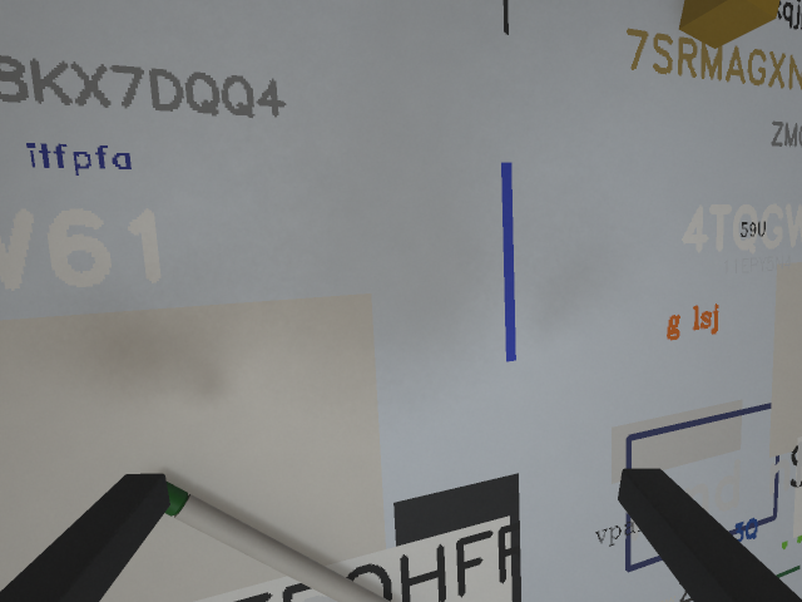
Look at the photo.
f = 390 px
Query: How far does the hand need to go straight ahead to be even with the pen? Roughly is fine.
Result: 1 inch.
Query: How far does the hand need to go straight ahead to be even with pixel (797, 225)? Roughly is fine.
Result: 5 inches.
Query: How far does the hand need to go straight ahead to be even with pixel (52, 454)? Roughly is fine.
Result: 1 inch.
